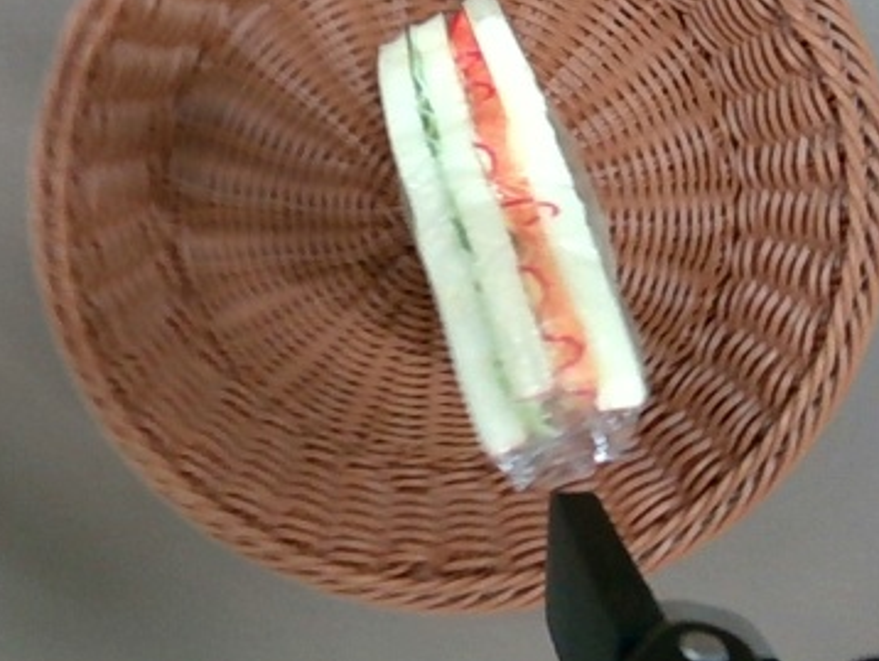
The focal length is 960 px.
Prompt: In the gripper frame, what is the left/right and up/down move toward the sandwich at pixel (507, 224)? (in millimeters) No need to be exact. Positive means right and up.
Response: (60, 25)

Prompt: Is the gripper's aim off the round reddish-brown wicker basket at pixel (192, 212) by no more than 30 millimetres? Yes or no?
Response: No

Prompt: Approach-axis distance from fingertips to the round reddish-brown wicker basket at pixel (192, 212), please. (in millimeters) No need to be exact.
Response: 218

